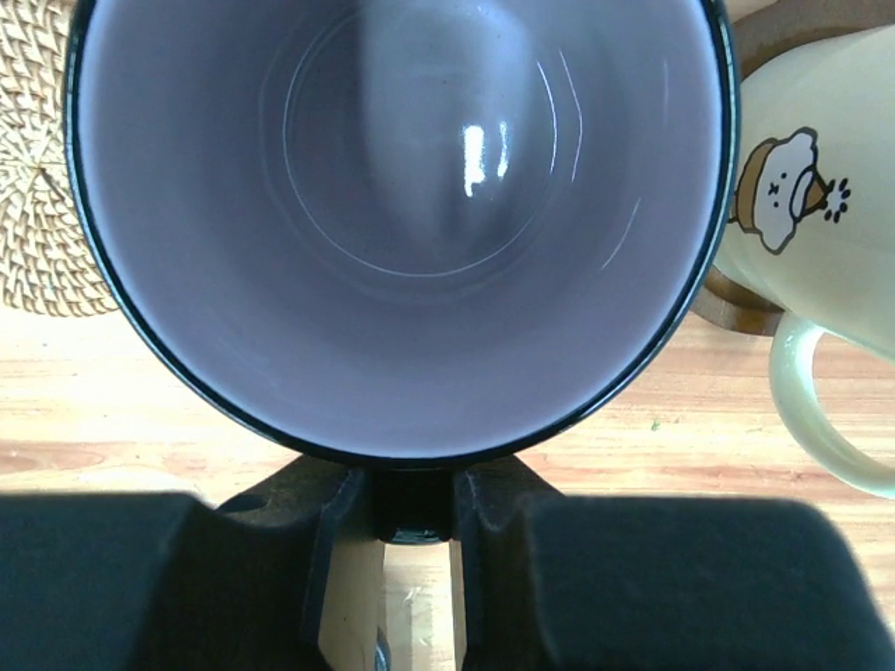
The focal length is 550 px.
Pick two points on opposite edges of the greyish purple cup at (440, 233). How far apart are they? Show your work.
True span: about 8.6 cm
Endpoints: (87, 233), (719, 233)
Span in the image = 719 - 87 = 632 px
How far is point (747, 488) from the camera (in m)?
0.233
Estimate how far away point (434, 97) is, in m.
0.140
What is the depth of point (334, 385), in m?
0.094
